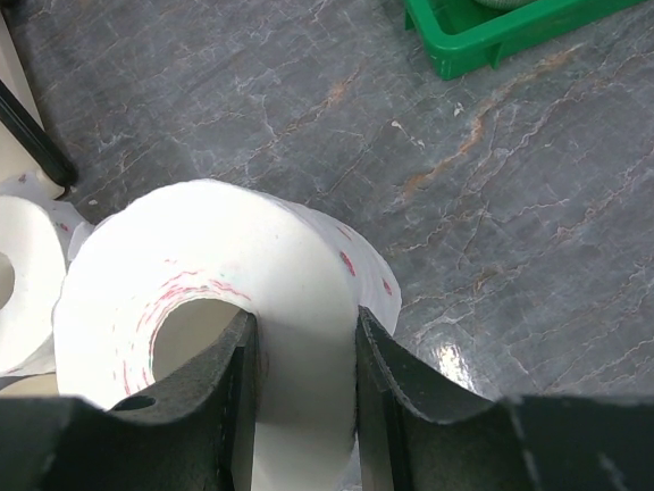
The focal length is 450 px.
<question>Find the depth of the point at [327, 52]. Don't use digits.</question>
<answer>Thirty-seven centimetres.</answer>
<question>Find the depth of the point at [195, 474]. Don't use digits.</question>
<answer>Six centimetres.</answer>
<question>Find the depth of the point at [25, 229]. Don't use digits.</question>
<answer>Twenty-four centimetres.</answer>
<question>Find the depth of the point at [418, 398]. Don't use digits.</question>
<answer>Eight centimetres.</answer>
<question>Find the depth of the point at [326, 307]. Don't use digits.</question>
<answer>Thirteen centimetres.</answer>
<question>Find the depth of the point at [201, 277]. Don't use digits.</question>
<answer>Thirteen centimetres.</answer>
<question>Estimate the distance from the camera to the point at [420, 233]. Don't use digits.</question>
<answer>Thirty-three centimetres.</answer>
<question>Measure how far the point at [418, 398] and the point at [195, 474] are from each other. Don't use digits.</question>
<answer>Four centimetres.</answer>
